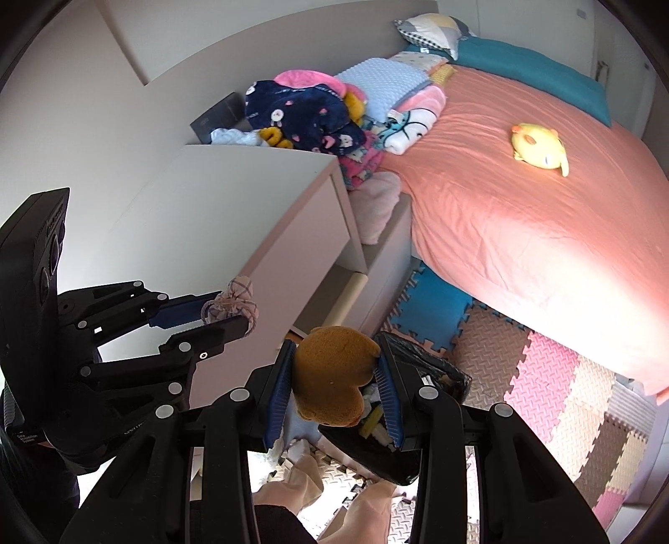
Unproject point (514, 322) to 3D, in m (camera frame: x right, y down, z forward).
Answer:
(0.694, 0.160, 0.807)

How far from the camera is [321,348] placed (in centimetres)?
10.2

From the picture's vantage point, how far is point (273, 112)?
1.696 feet

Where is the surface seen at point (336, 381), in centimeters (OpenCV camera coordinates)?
(0.1, 4.0, 9.9)

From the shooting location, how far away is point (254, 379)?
8.6 centimetres

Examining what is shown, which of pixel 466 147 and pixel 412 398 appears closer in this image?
pixel 412 398

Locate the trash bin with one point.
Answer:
(435,376)

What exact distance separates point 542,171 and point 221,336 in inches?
35.87

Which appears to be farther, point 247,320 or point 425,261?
point 425,261

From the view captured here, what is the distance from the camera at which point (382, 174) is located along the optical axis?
650 millimetres

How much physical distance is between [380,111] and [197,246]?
643 millimetres

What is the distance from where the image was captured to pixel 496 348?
2.592 ft

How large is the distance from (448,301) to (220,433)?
3.272 ft

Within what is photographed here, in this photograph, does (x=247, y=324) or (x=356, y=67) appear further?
(x=356, y=67)

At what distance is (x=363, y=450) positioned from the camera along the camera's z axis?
2.121 feet

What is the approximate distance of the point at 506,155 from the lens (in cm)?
61.3

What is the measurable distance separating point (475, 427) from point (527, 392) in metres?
0.976

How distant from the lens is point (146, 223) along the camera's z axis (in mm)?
386
